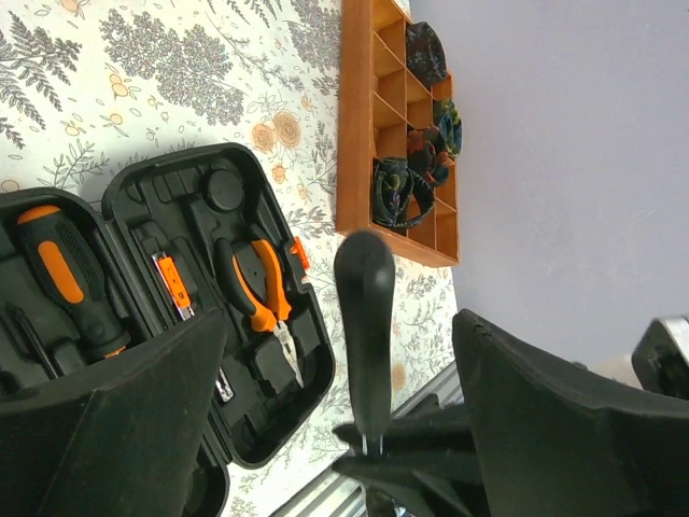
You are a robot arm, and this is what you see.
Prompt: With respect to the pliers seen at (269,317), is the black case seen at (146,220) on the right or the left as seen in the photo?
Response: left

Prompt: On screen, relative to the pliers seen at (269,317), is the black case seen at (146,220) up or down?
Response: up

